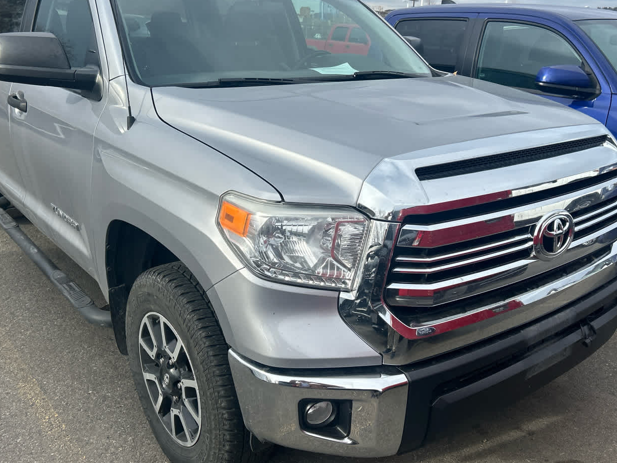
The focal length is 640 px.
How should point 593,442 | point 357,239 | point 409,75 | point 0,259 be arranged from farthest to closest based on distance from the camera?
1. point 0,259
2. point 409,75
3. point 593,442
4. point 357,239

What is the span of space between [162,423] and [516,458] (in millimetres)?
1427

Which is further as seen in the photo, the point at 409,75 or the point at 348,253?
the point at 409,75

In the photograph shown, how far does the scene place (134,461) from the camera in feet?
8.32

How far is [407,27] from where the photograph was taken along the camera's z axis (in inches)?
213

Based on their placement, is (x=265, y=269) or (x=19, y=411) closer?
(x=265, y=269)

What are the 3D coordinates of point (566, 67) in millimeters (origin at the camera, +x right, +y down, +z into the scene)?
(1542, -980, 3838)

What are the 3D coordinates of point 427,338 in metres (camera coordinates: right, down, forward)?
(0.35, 0.31, 1.86)

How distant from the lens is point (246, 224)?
186 cm

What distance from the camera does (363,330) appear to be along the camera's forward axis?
1.81 meters

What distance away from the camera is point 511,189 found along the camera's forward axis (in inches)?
76.6

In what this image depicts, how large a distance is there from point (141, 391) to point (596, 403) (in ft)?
6.78

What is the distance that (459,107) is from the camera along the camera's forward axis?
7.86 ft

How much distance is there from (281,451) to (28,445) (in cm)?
105

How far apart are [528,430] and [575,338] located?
2.14 ft

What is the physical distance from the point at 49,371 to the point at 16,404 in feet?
1.00

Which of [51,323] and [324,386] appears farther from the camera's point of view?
[51,323]

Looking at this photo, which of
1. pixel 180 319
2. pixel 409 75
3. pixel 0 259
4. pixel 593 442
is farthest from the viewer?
pixel 0 259

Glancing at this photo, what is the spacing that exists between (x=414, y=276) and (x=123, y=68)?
4.90 feet

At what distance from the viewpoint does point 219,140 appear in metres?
2.12

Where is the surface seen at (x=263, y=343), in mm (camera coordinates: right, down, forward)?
(-131, 321, 1830)

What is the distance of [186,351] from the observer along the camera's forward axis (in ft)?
7.03

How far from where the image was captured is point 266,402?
188 cm
